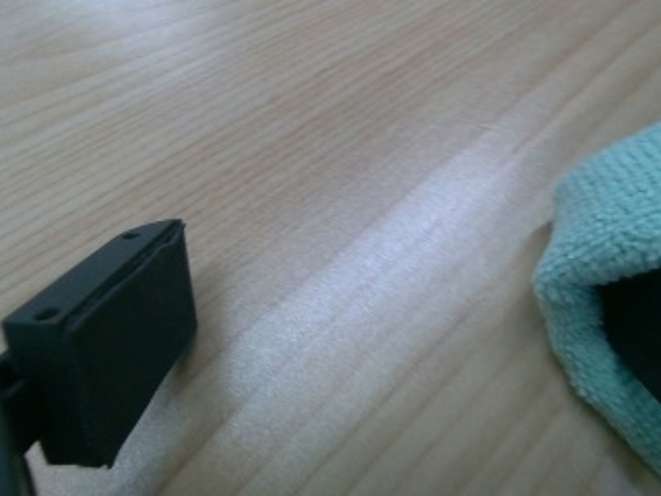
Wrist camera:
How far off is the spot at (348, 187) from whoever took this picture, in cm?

Close to 11.3 cm.

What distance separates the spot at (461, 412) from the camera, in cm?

Depth: 9.0 cm.

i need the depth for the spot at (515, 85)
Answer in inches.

That's 4.9 in.

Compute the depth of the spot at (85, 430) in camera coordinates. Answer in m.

About 0.063 m.

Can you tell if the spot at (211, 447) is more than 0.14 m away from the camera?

no

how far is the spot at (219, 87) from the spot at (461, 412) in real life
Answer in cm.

Straight line: 10.4 cm.

